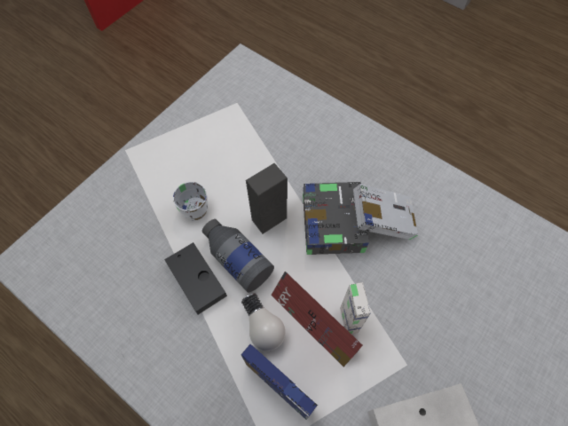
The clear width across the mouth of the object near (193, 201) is 2.0 inches.
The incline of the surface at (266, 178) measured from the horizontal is 0°.
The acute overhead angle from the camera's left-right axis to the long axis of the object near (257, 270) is 47°.
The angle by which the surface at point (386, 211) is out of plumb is 62°.
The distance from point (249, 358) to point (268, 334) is 2.2 inches.
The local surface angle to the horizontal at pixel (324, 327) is 58°.
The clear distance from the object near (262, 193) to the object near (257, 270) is 1.2 inches.
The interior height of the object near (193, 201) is 1.6 inches.
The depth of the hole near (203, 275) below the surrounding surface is 0.4 inches.
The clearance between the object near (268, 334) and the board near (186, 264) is 1.1 inches.
